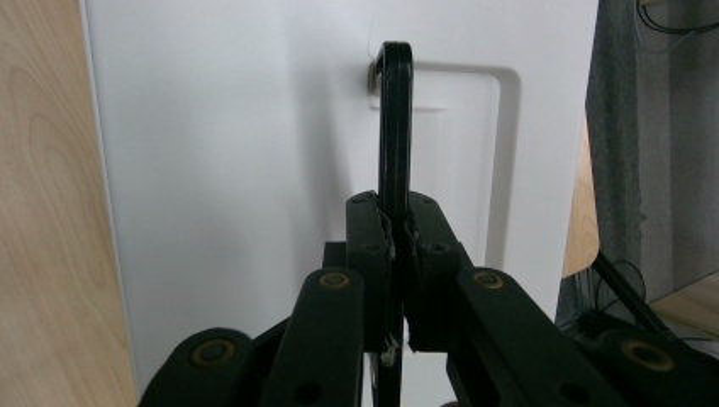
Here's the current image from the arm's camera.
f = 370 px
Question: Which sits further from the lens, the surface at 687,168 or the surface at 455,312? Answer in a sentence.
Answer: Given the surface at 455,312 and the surface at 687,168, the farther one from the lens is the surface at 687,168.

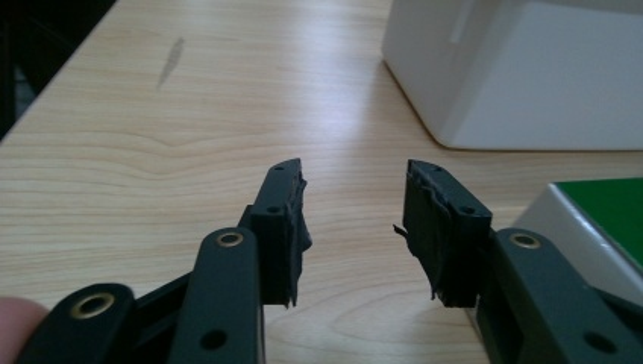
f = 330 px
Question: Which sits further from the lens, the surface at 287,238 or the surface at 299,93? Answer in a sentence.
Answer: Given the surface at 299,93 and the surface at 287,238, the farther one from the lens is the surface at 299,93.

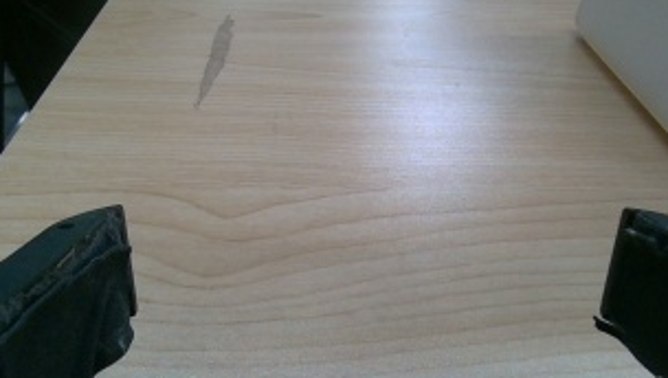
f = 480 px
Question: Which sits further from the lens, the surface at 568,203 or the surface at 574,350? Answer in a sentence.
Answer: Given the surface at 574,350 and the surface at 568,203, the farther one from the lens is the surface at 568,203.

